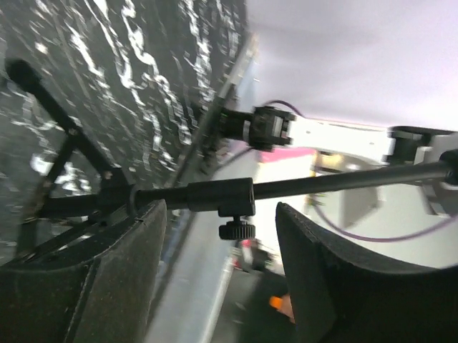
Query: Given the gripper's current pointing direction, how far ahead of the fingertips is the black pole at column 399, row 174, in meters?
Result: 0.019 meters
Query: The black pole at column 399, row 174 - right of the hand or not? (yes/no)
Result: Yes
